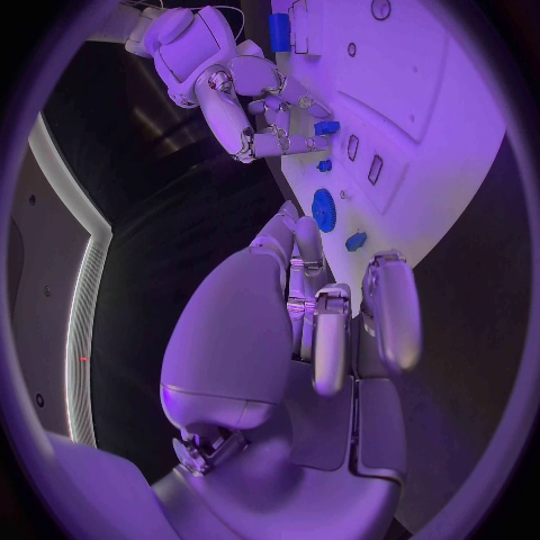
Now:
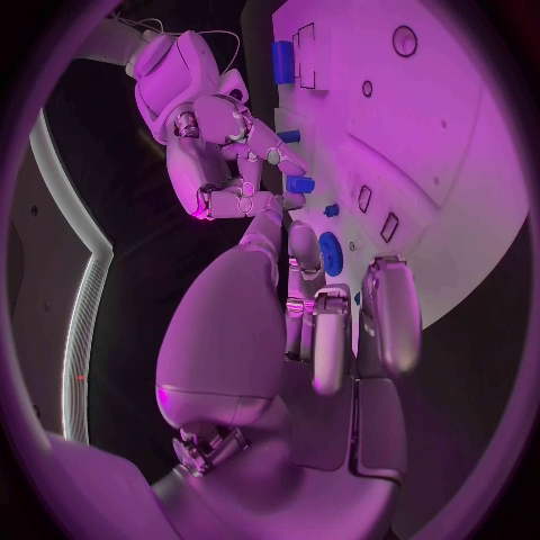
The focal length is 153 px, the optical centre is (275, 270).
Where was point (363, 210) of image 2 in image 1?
[352, 159]
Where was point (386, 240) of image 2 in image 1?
[373, 182]
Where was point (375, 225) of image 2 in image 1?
[362, 170]
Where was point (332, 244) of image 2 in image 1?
[326, 200]
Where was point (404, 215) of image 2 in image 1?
[387, 155]
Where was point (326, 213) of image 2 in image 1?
[320, 167]
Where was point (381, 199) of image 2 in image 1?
[367, 145]
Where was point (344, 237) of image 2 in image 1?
[336, 189]
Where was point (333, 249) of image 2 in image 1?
[327, 204]
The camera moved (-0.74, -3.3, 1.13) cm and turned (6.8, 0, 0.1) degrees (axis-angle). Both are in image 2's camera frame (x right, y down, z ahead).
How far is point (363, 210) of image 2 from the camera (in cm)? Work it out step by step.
In image 1: (352, 159)
Lens distortion: too large to triangulate
Estimated depth ~ 14.4 cm
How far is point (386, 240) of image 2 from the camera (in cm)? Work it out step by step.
In image 1: (373, 182)
Lens distortion: too large to triangulate
Estimated depth ~ 12.3 cm
